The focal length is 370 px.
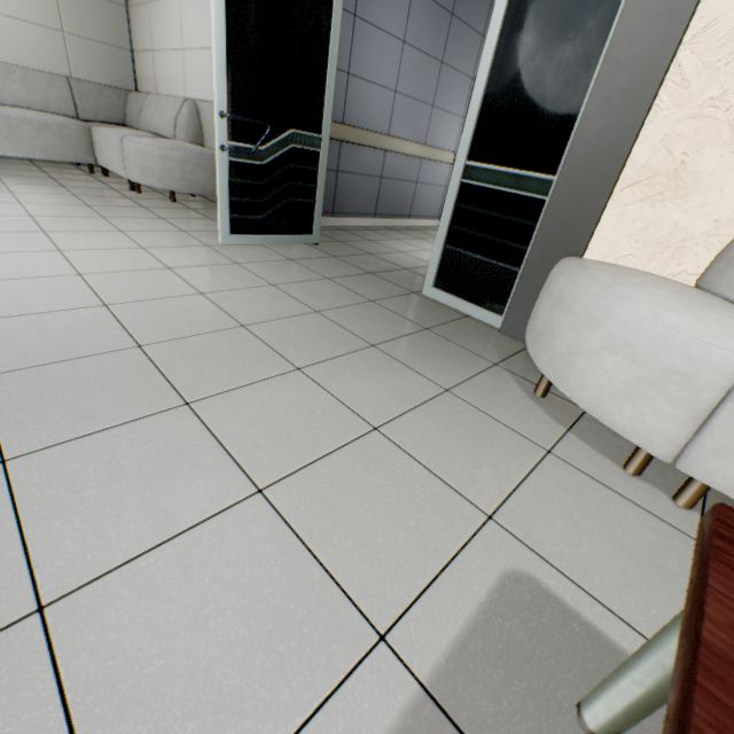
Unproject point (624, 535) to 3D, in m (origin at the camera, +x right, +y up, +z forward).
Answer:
(0.82, -0.54, 1.17)

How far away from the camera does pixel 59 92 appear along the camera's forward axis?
5020 mm

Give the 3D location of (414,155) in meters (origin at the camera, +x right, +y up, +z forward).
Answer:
(0.69, 3.05, 5.30)

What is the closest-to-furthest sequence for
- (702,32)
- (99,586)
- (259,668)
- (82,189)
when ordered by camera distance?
(259,668) → (99,586) → (702,32) → (82,189)

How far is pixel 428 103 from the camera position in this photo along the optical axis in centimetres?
511

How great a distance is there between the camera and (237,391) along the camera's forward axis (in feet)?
4.83

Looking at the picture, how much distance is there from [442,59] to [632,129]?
170 inches

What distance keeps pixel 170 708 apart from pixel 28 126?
256 inches

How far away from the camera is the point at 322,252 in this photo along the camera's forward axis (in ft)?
11.7

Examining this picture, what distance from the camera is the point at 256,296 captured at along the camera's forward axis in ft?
7.72

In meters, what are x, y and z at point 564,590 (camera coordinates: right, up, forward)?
(0.53, -0.59, 0.98)

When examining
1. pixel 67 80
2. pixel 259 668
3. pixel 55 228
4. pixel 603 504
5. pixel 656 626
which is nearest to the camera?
pixel 259 668

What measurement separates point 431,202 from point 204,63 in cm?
360

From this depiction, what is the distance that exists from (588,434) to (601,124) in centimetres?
156

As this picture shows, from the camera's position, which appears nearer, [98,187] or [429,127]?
[98,187]

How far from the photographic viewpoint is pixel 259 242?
341 centimetres

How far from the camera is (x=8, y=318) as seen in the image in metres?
1.65

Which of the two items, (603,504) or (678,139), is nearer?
(603,504)

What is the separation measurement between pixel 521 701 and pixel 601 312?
4.12 ft

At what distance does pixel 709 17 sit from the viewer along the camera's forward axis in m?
1.55

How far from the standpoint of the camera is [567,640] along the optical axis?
2.84 ft

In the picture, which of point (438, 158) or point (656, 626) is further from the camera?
point (438, 158)

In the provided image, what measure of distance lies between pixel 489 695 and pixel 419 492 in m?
0.51
